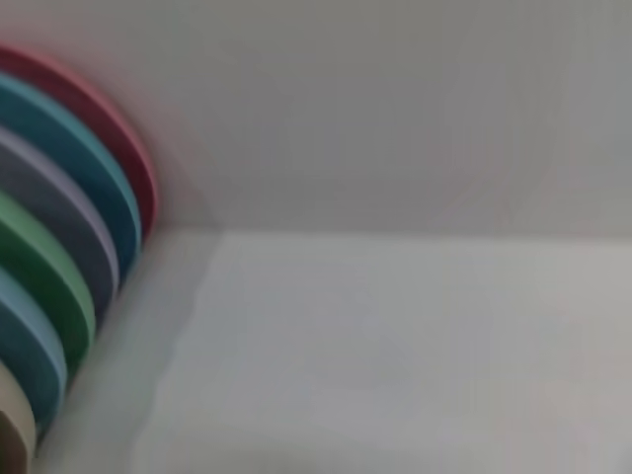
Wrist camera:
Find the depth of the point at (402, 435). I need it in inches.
Roughly 14.3 inches from the viewpoint.
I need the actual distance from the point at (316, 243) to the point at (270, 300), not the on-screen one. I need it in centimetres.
roughly 6.6 centimetres
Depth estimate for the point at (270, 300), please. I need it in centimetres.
Somewhere near 45.3 centimetres.
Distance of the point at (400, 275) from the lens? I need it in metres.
Its depth is about 0.452 metres.
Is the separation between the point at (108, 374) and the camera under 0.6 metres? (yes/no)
yes
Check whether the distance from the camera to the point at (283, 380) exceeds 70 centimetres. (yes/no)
no
